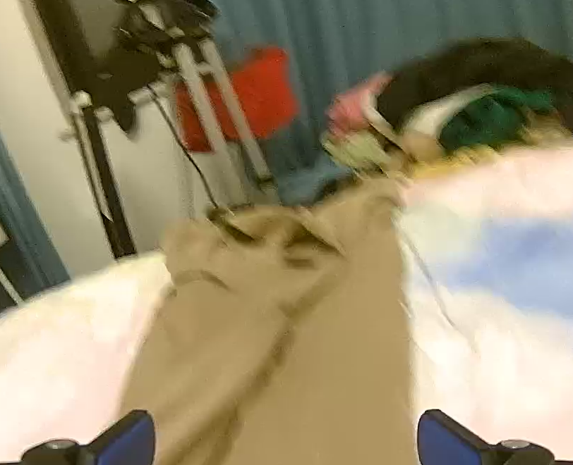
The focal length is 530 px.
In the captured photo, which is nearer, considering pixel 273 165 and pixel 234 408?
pixel 234 408

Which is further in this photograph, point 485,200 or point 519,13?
point 519,13

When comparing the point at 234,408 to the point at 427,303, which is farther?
the point at 427,303

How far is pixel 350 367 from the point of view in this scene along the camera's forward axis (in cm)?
36.5

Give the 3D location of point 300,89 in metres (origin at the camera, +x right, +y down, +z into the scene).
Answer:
(0.041, -0.433, 1.546)

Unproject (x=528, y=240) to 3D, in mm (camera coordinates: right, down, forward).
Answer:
(223, 3, 449)

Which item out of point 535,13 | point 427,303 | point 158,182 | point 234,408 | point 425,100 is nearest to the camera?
point 234,408

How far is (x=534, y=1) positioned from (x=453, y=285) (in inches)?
54.30

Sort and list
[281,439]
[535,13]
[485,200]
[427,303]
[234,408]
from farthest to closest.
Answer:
[535,13], [485,200], [427,303], [234,408], [281,439]

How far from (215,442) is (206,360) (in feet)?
0.31

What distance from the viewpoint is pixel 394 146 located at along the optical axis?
1.28 meters

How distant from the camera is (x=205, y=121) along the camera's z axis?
1.11m

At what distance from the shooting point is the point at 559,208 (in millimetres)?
479

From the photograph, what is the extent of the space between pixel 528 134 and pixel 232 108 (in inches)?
28.14

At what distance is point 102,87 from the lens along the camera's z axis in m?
1.69

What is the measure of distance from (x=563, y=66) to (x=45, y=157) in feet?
5.50

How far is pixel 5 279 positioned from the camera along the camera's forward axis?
5.476 ft

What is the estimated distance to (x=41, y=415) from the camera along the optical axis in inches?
17.61

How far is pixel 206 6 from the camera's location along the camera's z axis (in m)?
1.25

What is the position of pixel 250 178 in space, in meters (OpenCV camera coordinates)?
(-0.090, -0.138, 1.329)

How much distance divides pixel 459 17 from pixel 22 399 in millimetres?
1507

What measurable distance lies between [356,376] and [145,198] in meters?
1.56

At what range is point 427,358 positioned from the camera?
0.36 metres
